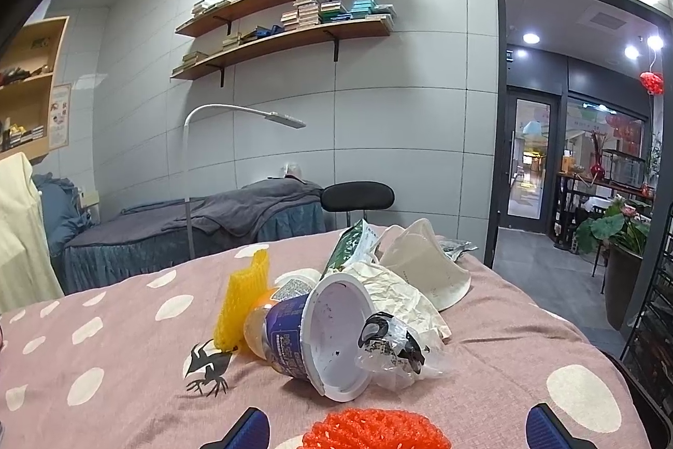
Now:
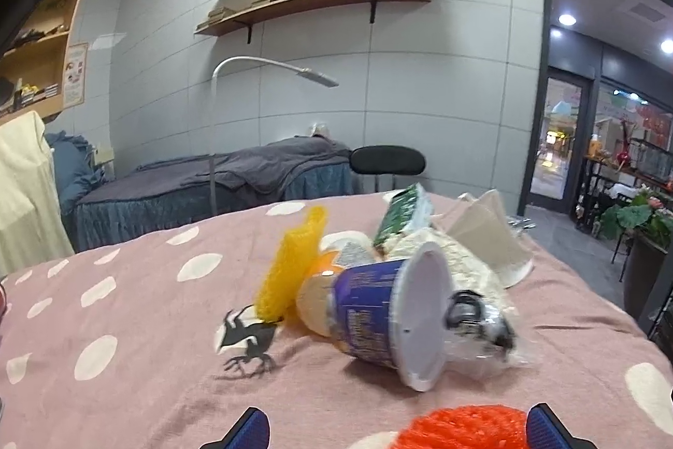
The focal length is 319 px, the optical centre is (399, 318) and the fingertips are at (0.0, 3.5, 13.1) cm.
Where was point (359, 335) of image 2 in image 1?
[284, 356]
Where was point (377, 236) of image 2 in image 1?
[325, 272]
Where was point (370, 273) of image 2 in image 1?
[292, 304]
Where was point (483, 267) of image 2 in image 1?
[414, 291]
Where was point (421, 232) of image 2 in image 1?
[356, 264]
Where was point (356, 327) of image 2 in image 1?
[281, 349]
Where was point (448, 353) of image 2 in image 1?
[361, 367]
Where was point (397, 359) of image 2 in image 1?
[311, 373]
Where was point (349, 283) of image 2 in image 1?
[277, 313]
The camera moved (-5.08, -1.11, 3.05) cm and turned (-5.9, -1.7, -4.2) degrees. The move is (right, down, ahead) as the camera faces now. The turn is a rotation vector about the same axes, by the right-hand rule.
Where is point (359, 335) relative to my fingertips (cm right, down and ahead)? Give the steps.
Match in image 1: (284, 356)
Lens distortion: too large to triangulate
Estimated depth ≈ 18.2 cm
Right of the camera = (x - centre x) · depth / focal length = (359 - 399) · 18.2 / 319 = -2.3 cm
Down from the camera = (y - centre y) · depth / focal length = (335 - 318) · 18.2 / 319 = 1.0 cm
Offset = (right, down, depth) - fingertips = (-2.3, 1.0, 18.2) - (0.0, 3.5, 13.1) = (-2.3, -2.5, 5.1) cm
Is that point where the fingertips would close? no
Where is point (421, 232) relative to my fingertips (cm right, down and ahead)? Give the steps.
Match in image 1: (356, 264)
Lens distortion: small
Without the rotation = (356, 264) rotated by (5.9, 1.7, 4.2) degrees = (370, 227)
Shift in x = 370 - 421 = -51 px
Pixels from centre = 370 - 399 = -29 px
Depth = (focal length · move right - pixels from centre · move ahead) / shift = (319 · (-5.08) - (-29) · 3.05) / (-51) = (-1620.52 - (-88.45)) / (-51) = -1532.07 / (-51) = 30.0 cm
Right of the camera ≈ 2.1 cm
Down from the camera ≈ -8.3 cm
Offset = (right, down, depth) - fingertips = (2.1, -8.3, 30.0) - (0.0, 3.5, 13.1) = (2.1, -11.8, 16.9) cm
Is that point where the fingertips would close? no
